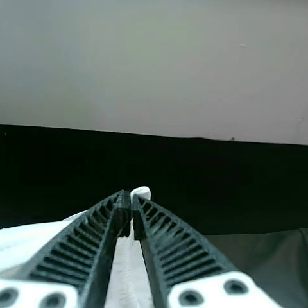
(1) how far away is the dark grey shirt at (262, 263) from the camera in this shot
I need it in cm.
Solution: Its depth is about 31.4 cm.
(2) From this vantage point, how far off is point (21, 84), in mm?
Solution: That's 367 mm.
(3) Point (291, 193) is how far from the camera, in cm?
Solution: Point (291, 193) sits about 38.7 cm away.
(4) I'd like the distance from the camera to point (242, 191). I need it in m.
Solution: It's roughly 0.383 m from the lens.
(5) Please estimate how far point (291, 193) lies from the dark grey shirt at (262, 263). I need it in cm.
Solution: The distance is about 11.8 cm.
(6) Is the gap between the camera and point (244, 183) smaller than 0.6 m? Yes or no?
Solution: Yes.
